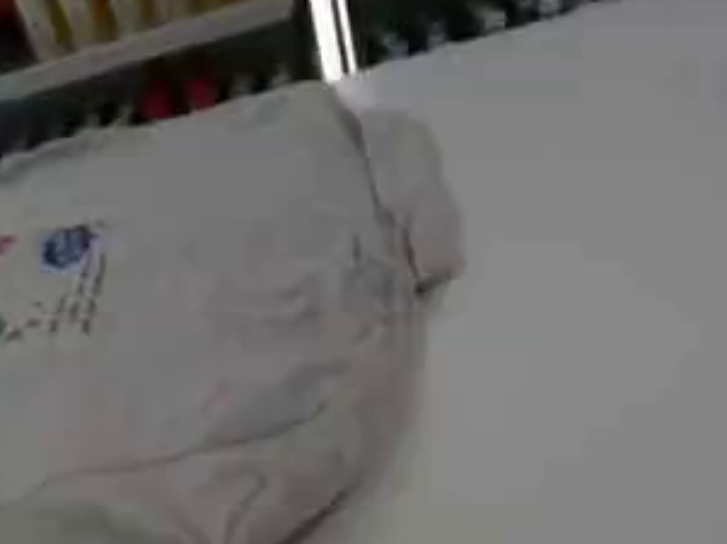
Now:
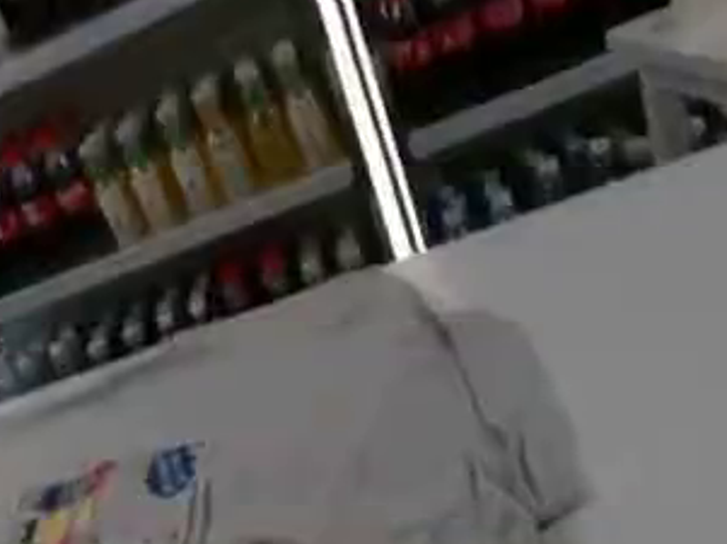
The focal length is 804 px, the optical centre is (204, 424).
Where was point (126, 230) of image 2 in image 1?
[46, 41]
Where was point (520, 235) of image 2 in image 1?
[453, 60]
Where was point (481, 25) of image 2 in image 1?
out of view
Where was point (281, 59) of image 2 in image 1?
out of view
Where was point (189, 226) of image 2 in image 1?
[116, 44]
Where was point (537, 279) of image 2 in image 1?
[462, 102]
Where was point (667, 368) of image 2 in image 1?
[577, 193]
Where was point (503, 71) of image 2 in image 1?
out of view
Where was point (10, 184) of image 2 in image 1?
out of view
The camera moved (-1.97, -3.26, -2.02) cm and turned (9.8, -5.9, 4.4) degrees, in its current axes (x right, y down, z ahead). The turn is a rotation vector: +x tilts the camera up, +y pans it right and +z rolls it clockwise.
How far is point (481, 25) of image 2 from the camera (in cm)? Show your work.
Same point in image 1: out of view, so can't triangulate
Depth by eye ≈ 121.6 cm
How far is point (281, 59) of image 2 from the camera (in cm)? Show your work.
Same point in image 1: out of view, so can't triangulate
Depth by eye ≈ 128.4 cm
